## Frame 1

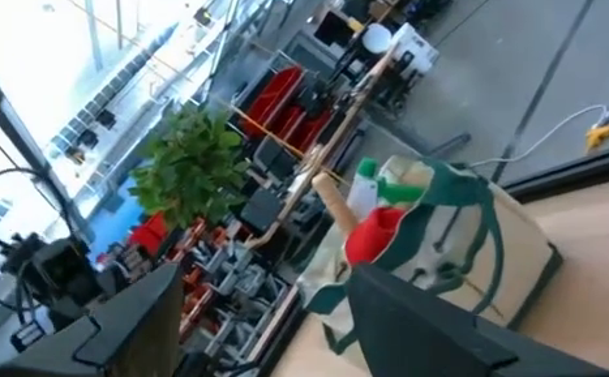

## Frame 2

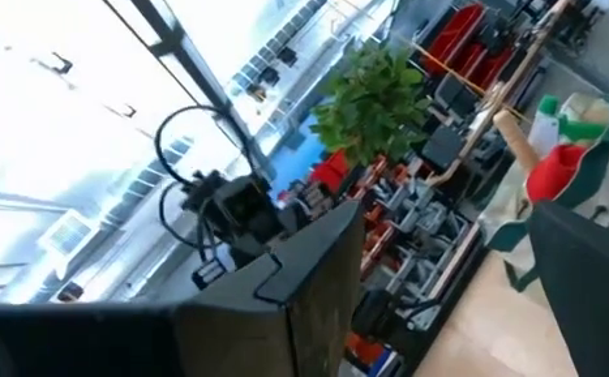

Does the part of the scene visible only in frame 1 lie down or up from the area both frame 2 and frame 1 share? Up.
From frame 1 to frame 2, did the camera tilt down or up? Down.
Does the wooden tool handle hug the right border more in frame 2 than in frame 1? Yes.
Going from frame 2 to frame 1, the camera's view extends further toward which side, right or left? Right.
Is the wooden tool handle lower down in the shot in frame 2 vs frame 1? No.
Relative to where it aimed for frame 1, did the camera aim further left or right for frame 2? Left.
